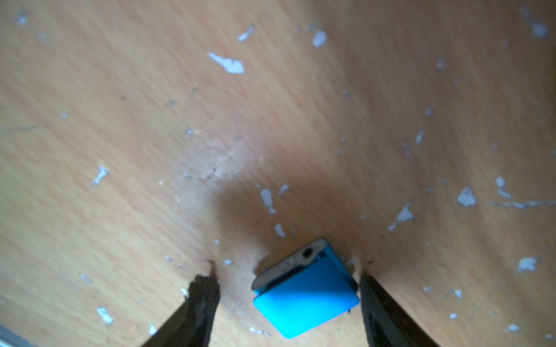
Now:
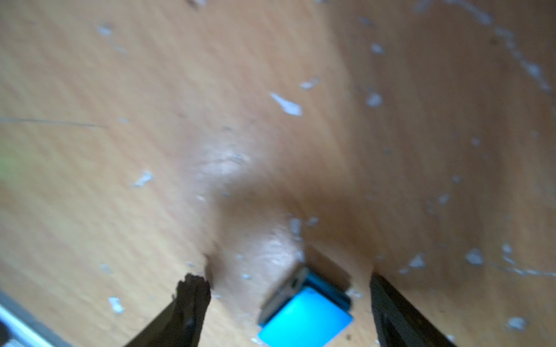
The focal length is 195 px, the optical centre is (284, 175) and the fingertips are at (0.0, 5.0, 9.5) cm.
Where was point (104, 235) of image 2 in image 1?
[75, 244]
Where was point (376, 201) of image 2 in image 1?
[347, 153]
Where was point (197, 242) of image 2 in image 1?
[170, 234]
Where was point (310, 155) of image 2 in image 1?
[265, 115]
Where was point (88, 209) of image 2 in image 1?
[52, 218]
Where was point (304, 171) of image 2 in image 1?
[262, 134]
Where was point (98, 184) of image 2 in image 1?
[55, 190]
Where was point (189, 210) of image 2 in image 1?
[154, 199]
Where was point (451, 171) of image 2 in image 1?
[421, 104]
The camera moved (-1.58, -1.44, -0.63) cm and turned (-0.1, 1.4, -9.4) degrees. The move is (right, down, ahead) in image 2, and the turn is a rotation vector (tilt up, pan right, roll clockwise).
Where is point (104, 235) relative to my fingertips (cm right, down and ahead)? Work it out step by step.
Match in image 1: (75, 244)
Lens distortion: small
With the camera's turn undone = (75, 244) rotated by (0.1, -1.4, 9.4) degrees = (56, 209)
Shift in x = 56 - 104 = -48 px
Pixels from centre = 56 - 284 = -228 px
Depth = (focal length * move right - pixels from centre * move ahead) / shift = (195 * (-1.58) - (-228) * (-0.63)) / (-48) = (-308.1 - 143.64) / (-48) = -451.74 / (-48) = 9.4 cm
Right of the camera: about -8.8 cm
Down from the camera: about 2.7 cm
Offset = (right, down, depth) - fingertips = (-8.8, 2.7, 9.4) - (0.0, 5.0, 9.5) = (-8.8, -2.3, -0.1) cm
Between the fingers? no
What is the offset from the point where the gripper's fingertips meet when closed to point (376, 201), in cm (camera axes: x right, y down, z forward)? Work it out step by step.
Match in image 1: (347, 153)
Lens distortion: small
With the camera's turn undone = (347, 153) rotated by (0.1, -1.4, 9.4) degrees = (345, 163)
Shift in y = 163 - 201 = -38 px
Pixels from centre = 163 - 175 = -12 px
Depth = (focal length * move down - pixels from centre * move ahead) / shift = (195 * (-1.44) - (-12) * (-0.63)) / (-38) = (-280.8 - 7.56) / (-38) = -288.36 / (-38) = 7.6 cm
Right of the camera = (x - centre x) * depth / focal length = (376 - 284) * 7.6 / 195 = 3.6 cm
Down from the camera = (y - centre y) * depth / focal length = (201 - 175) * 7.6 / 195 = 1.0 cm
Offset = (right, down, depth) - fingertips = (3.6, 1.0, 7.6) - (0.0, 5.0, 9.5) = (3.6, -4.0, -1.9) cm
Between the fingers? no
